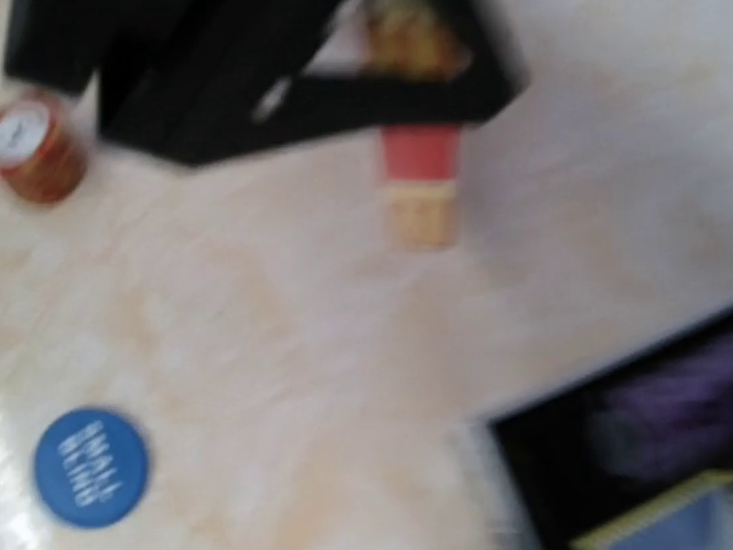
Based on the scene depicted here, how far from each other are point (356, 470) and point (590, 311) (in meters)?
0.119

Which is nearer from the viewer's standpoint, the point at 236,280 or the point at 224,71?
the point at 224,71

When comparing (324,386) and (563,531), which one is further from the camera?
(324,386)

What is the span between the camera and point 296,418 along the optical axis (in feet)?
0.860

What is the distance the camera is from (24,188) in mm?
277

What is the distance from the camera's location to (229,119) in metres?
0.111

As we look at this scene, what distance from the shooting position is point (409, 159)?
0.591 feet

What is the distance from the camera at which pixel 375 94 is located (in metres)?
0.135

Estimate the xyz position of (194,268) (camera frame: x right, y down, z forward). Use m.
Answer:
(-0.073, -0.003, 0.286)

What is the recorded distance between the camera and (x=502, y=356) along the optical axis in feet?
0.900

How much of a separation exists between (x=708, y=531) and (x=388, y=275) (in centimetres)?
16.1

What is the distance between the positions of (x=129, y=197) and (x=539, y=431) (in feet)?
0.664

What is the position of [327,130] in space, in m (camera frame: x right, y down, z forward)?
(-0.008, -0.028, 0.131)

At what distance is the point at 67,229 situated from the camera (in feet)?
0.958

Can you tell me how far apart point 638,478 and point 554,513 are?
0.120 feet

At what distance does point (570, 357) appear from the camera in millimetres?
274

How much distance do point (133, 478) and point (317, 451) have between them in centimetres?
7.3

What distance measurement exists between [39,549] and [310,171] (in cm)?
19.6

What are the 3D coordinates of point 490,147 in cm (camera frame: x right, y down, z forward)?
(5.8, -5.9, 31.3)

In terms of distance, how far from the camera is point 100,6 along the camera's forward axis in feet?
0.290

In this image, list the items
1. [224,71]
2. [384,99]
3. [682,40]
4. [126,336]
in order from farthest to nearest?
[682,40] > [126,336] > [384,99] > [224,71]

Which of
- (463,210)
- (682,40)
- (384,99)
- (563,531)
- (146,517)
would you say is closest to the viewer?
(384,99)
